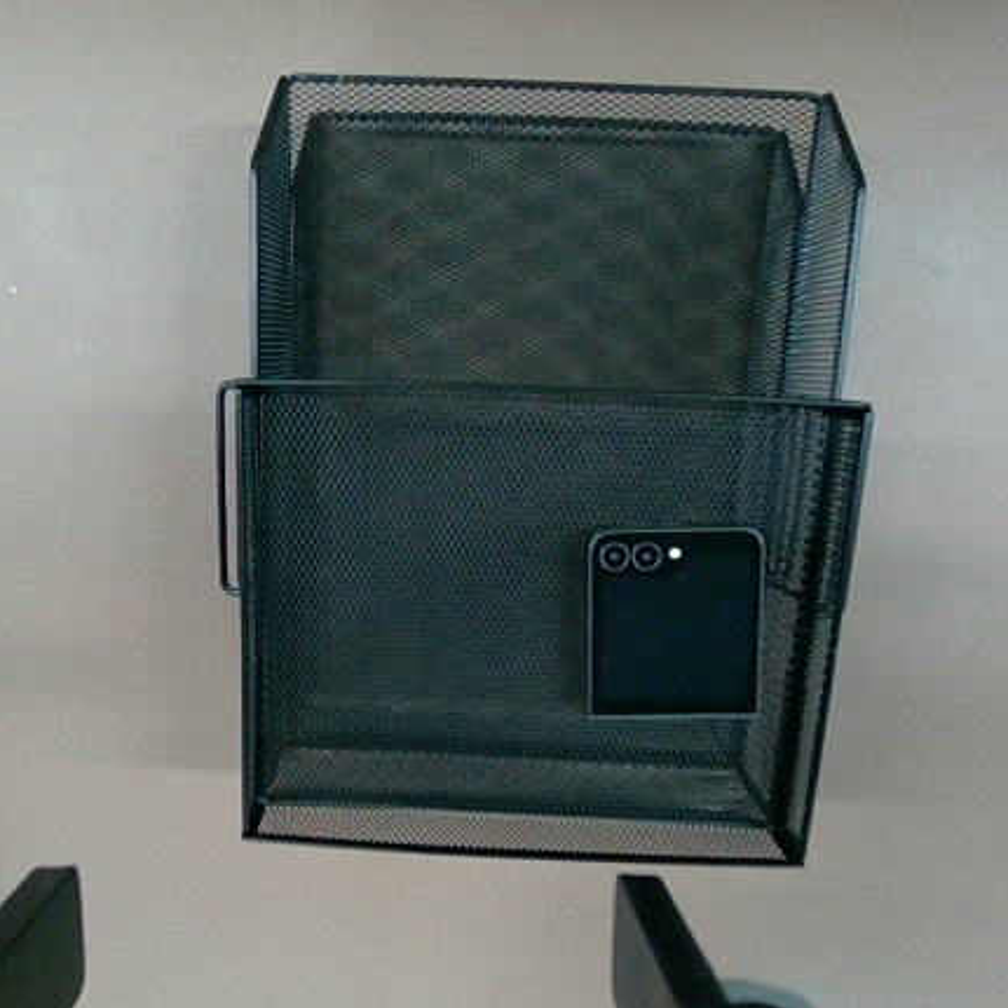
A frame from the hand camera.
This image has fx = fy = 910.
To pick up the square black phone, how wide is it across? 7.0 centimetres
Report the depth value at the square black phone. 37.7 centimetres
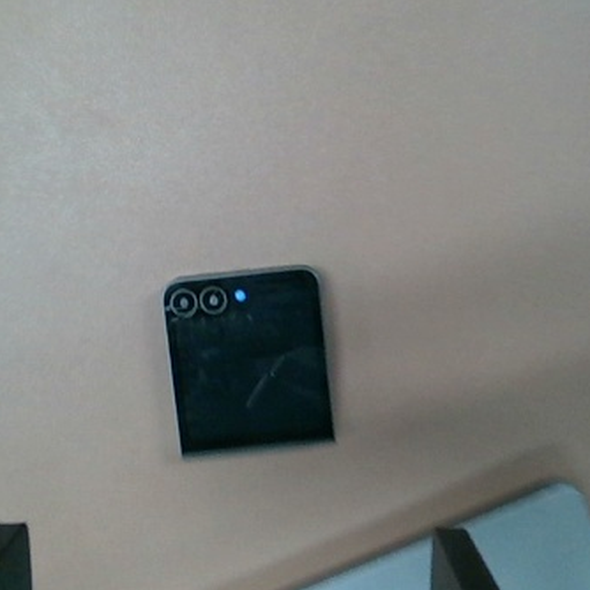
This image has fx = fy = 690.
Report the depth value at the square black phone. 32.0 centimetres
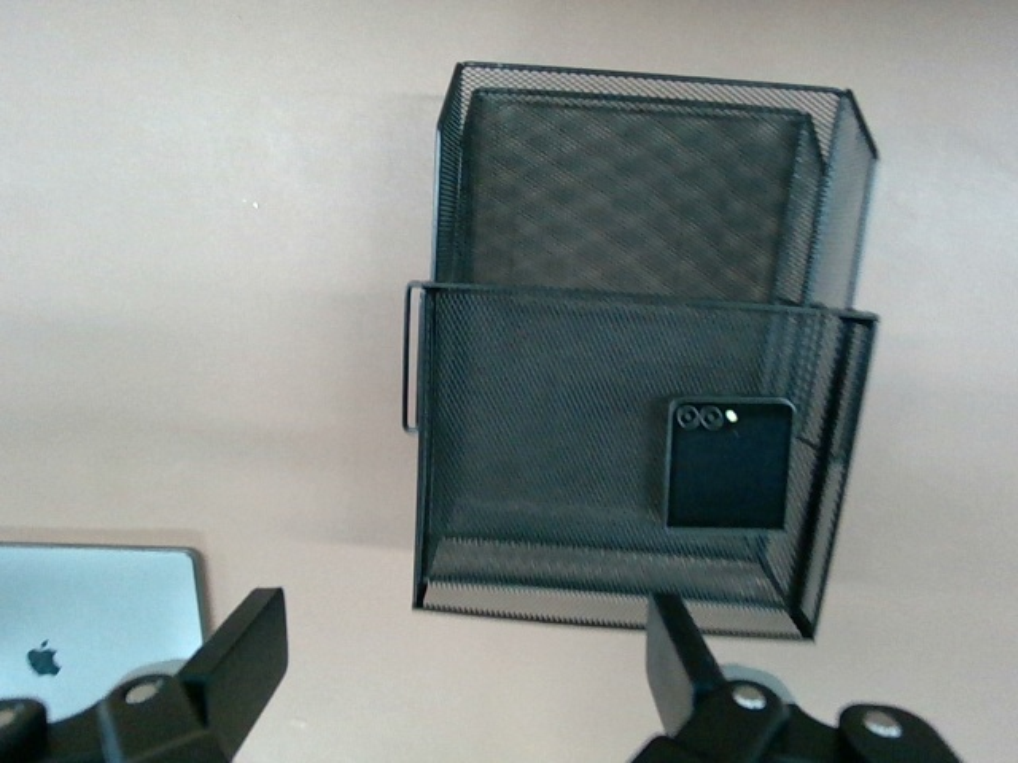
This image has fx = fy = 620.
Report the depth value at the square black phone. 35.5 centimetres
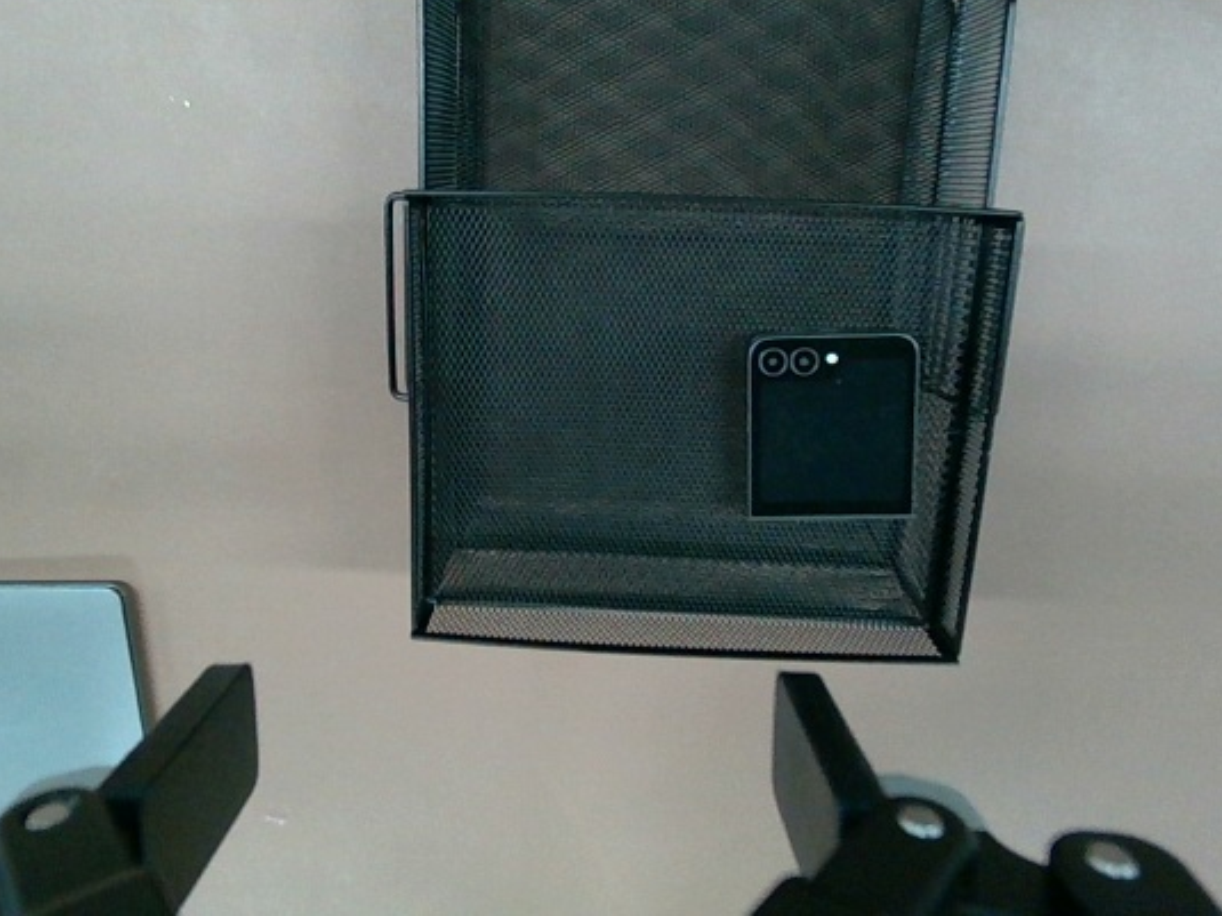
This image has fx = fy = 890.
Report the depth value at the small black phone. 37.6 centimetres
